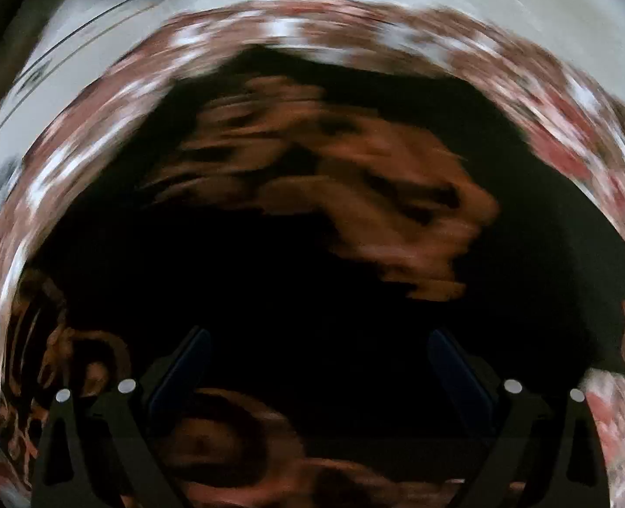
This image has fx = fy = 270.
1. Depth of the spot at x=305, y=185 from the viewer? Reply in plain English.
The camera is separated from the spot at x=305, y=185 by 7.1 in.
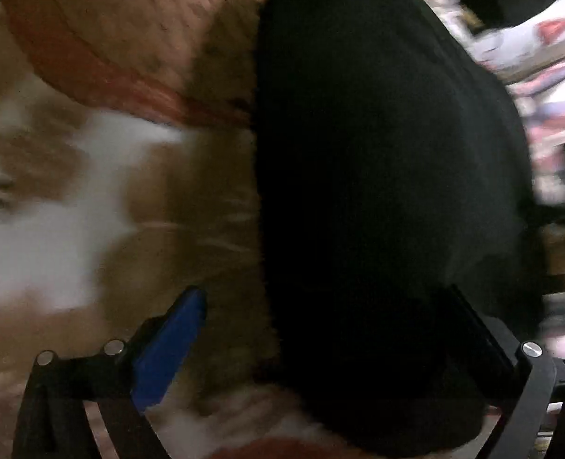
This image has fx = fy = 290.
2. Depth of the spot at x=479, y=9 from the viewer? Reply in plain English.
The camera is separated from the spot at x=479, y=9 by 12.6 in.
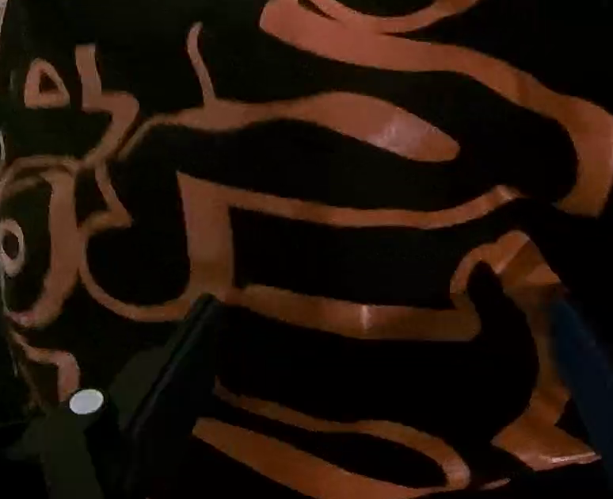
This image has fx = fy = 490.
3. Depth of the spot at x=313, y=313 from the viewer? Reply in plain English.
The camera is separated from the spot at x=313, y=313 by 4.5 in.
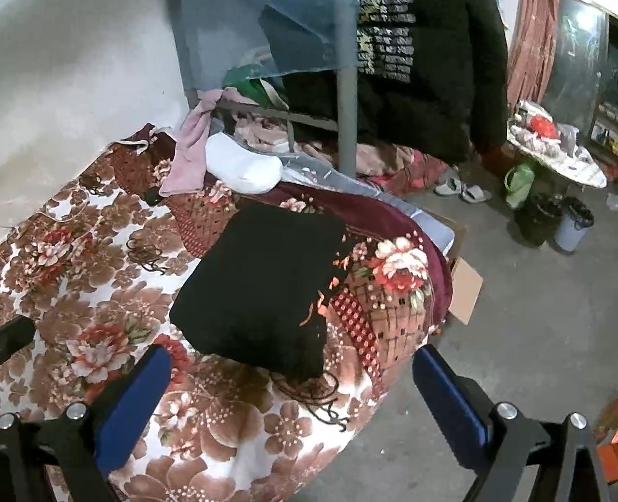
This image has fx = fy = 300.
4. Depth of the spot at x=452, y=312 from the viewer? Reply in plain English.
The camera is separated from the spot at x=452, y=312 by 40.5 in.
